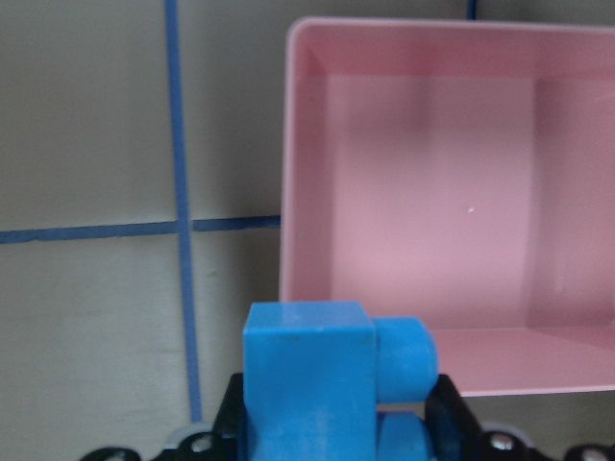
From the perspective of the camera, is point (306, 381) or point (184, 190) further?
point (184, 190)

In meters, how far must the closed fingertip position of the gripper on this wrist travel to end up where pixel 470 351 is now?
0.233

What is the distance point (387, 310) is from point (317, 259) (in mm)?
78

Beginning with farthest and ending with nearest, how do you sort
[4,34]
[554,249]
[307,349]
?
[554,249], [4,34], [307,349]

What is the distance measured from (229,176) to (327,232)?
0.313ft

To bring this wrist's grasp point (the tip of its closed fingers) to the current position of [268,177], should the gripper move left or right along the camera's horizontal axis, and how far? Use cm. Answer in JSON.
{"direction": "left", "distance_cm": 4.7}

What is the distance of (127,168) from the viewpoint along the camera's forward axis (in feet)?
1.204

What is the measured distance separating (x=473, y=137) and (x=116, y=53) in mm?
302

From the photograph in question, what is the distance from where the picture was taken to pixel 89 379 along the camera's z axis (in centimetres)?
38.6

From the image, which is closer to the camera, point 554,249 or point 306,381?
point 306,381

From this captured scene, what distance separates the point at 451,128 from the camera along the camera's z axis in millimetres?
379

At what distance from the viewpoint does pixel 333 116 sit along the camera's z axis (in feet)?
1.215

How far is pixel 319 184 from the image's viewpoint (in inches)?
14.79

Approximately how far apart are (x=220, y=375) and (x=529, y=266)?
0.292 meters

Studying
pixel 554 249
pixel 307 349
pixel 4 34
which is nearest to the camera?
pixel 307 349

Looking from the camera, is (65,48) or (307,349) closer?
(307,349)

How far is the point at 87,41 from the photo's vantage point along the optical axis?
0.354 metres

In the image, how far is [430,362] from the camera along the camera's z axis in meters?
0.138

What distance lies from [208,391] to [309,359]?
11.83 inches

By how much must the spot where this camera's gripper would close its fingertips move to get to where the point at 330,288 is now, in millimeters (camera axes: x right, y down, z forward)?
(5, -9, 226)

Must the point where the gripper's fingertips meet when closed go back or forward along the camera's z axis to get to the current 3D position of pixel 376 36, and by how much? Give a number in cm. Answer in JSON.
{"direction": "forward", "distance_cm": 13.1}

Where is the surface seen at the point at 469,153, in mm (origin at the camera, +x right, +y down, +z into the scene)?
(137, -68, 383)

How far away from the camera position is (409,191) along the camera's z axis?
1.255 feet

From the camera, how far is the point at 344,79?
0.368 metres

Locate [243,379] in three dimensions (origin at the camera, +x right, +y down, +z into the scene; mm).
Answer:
(-19, 42, 127)

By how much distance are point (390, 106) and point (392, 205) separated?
83mm

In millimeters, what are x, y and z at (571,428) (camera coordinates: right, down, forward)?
(250, 188, 424)
